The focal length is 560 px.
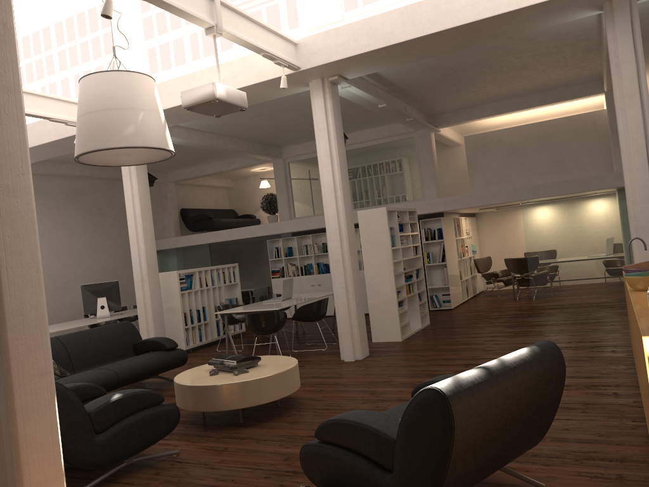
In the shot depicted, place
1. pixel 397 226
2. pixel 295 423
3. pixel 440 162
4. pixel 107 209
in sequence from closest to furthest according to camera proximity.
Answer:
pixel 295 423
pixel 397 226
pixel 107 209
pixel 440 162

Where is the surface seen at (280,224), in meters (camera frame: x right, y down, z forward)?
(-1.32, -0.58, 16.80)

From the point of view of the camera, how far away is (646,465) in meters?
4.47

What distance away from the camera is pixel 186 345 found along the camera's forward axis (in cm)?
1272

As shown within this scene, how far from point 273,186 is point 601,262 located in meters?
12.9

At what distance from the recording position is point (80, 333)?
30.5 ft

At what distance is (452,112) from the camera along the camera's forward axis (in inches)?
601

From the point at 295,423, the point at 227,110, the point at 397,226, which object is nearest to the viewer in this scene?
the point at 295,423

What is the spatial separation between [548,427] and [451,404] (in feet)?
4.79

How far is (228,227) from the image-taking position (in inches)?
826

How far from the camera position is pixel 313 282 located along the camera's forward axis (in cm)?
1686

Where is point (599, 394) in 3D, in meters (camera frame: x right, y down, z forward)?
(3.14, 1.71, 6.40)

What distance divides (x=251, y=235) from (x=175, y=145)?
3566mm

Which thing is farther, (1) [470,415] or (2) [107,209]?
(2) [107,209]

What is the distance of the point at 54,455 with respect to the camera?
14.6ft

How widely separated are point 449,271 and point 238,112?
6912 mm

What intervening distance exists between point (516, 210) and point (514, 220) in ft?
1.16

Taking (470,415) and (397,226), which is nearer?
(470,415)

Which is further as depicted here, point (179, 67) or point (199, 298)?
point (199, 298)

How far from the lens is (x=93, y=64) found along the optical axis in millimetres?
13021

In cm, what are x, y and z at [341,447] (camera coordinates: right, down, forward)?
(12, 143, 395)

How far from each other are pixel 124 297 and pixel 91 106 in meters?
11.5

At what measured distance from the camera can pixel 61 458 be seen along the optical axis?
4.49 metres
